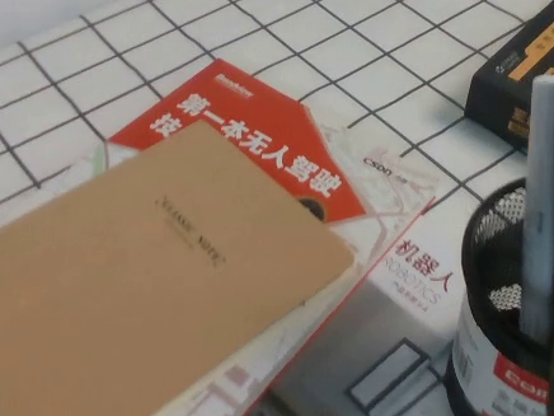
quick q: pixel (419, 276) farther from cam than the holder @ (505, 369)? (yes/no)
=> yes
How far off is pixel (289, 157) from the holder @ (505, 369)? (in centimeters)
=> 20.3 centimeters
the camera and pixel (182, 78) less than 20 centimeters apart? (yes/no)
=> no
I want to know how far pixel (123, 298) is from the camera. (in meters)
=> 0.391 meters
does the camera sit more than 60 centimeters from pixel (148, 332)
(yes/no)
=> no
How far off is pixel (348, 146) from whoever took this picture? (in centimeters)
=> 46.1 centimeters
